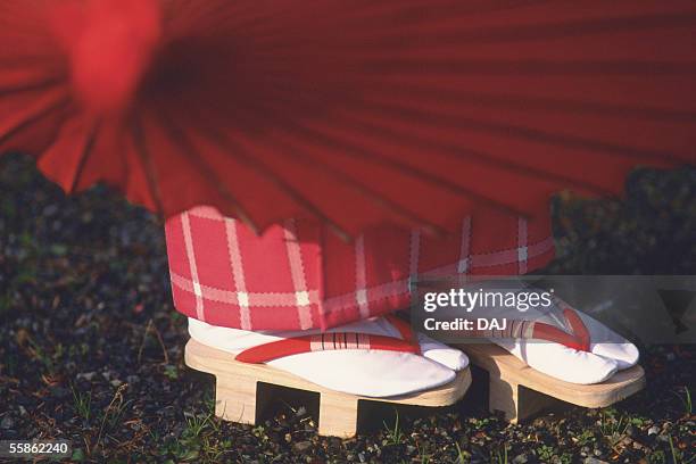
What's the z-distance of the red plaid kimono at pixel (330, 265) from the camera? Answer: 1.296 m
